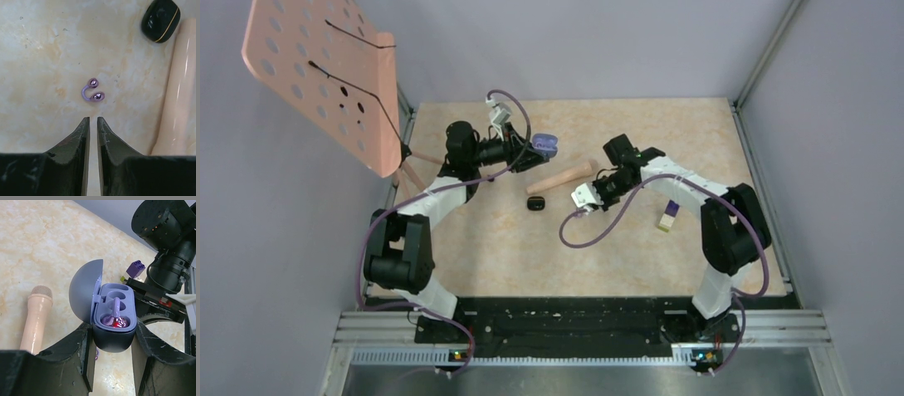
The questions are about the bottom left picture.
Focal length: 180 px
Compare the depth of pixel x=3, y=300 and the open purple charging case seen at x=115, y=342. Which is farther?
pixel x=3, y=300
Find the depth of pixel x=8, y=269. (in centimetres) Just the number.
42.0
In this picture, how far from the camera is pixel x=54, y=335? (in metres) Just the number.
0.369
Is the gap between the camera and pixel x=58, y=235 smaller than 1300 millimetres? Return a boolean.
True
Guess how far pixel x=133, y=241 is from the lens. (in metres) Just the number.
0.716
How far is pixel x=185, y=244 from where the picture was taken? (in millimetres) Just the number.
253
